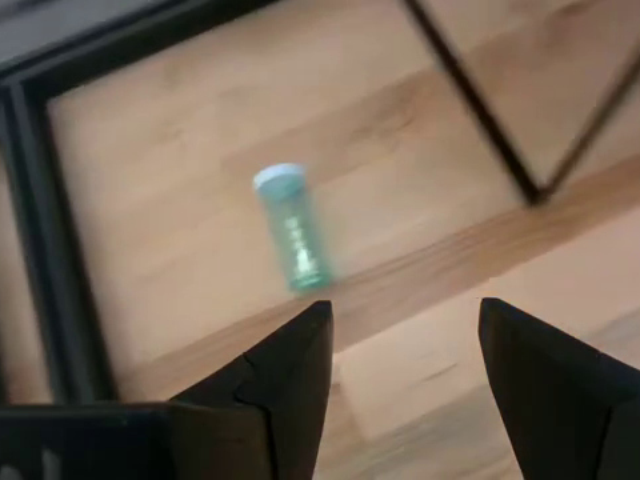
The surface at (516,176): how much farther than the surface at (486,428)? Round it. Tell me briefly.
4 centimetres.
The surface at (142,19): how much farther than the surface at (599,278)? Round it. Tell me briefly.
8 centimetres.
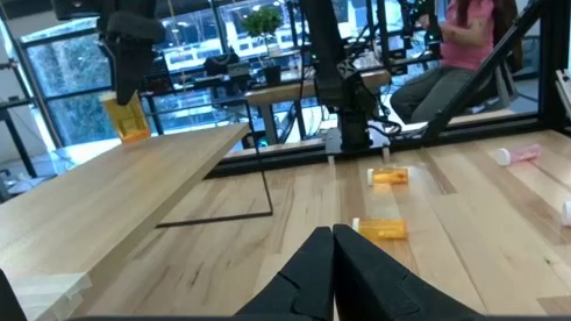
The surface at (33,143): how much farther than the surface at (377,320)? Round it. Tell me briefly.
416 centimetres.
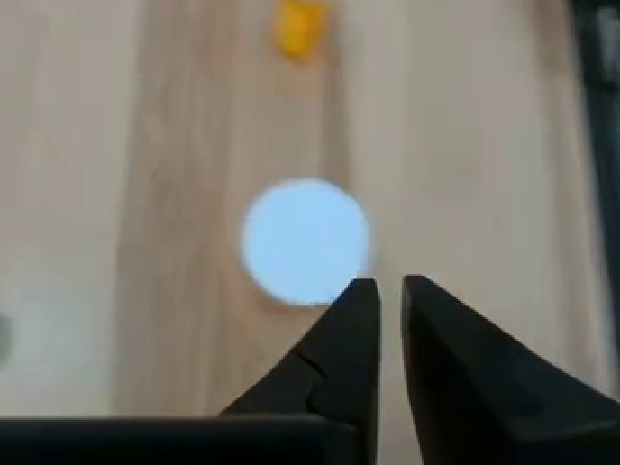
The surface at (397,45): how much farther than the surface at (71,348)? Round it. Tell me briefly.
6 centimetres.
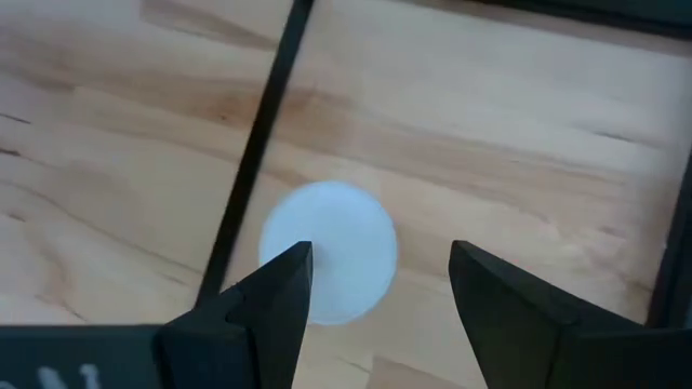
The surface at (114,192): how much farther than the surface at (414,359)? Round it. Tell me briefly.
4 centimetres.
